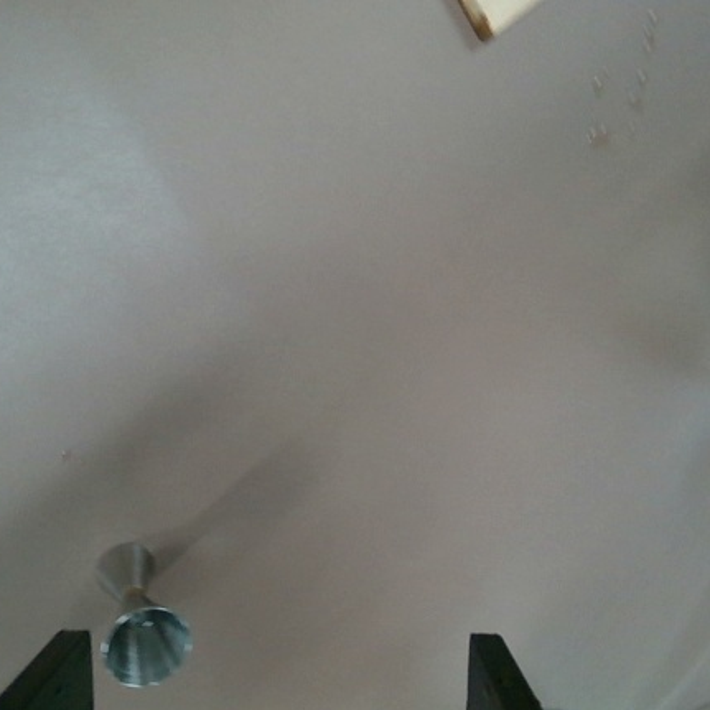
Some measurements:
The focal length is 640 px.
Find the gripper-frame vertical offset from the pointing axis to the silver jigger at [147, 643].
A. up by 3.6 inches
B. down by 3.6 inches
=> B.
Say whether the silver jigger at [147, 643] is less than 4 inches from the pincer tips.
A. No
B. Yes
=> A.
